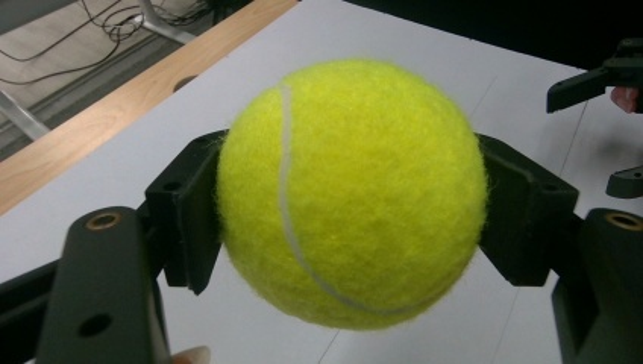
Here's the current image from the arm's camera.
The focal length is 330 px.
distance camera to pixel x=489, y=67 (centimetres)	39.4
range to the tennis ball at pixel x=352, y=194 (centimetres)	5.1
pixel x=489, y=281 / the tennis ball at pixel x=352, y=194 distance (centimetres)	23.7
